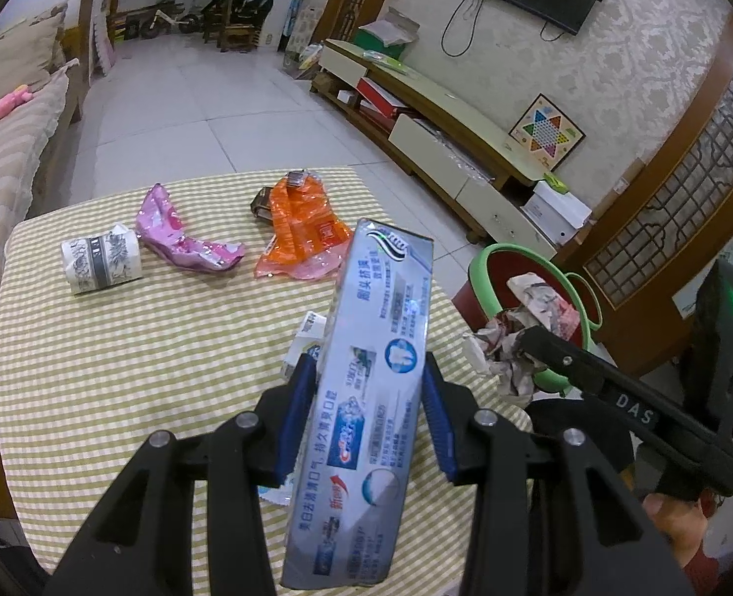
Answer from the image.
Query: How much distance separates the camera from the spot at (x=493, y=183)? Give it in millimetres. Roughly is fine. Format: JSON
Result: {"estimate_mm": 1096}
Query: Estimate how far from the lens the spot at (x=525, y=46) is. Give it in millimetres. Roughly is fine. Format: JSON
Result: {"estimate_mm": 957}
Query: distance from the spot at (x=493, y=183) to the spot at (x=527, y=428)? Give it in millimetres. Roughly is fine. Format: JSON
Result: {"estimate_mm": 1061}
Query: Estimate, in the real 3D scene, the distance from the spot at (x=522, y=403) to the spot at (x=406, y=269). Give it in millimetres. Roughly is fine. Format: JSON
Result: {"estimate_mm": 143}
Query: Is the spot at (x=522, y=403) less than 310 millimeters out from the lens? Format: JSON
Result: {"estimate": true}
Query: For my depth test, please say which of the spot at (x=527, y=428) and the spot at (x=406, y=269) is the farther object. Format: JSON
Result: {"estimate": "spot at (x=527, y=428)"}
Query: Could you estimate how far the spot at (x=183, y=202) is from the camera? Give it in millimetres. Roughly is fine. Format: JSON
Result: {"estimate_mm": 303}
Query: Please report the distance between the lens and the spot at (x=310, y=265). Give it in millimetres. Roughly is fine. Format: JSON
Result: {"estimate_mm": 305}
